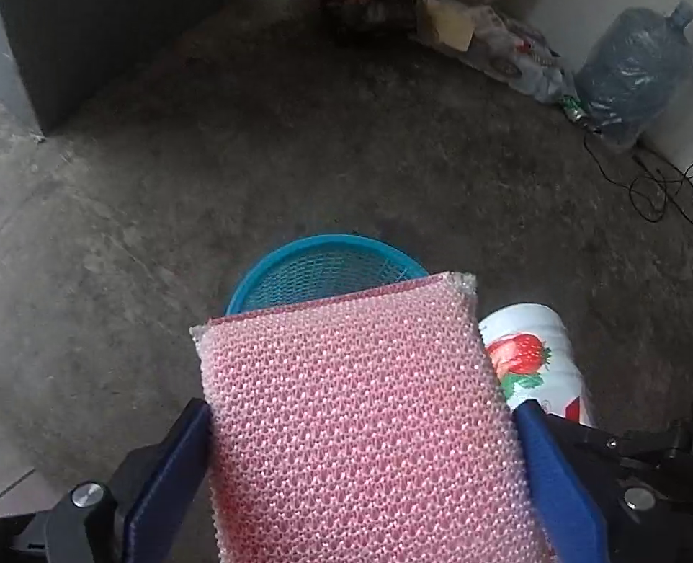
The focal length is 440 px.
**distance camera the spot at column 53, row 401
Answer in centimeters.**
51.0 cm

**Need depth of the spot at column 455, row 29 from the camera. Answer in centimeters.**
89.0 cm

**Quick one: depth of the spot at column 318, row 318 (centimeters)?**
12.1 cm

**Estimate the distance between the camera and the spot at column 336, row 140. Answer in centimeters.**
81.1 cm

**Where along the depth axis is the spot at column 77, row 104, counting from the camera (centimeters)?**
71.0 cm

**nearer the camera? the spot at column 244, row 510 or the spot at column 521, row 14**
the spot at column 244, row 510

**Report the point-to-point distance between the spot at column 53, row 401 and the spot at column 318, row 318. Answer in centimeters.**
58.4 cm

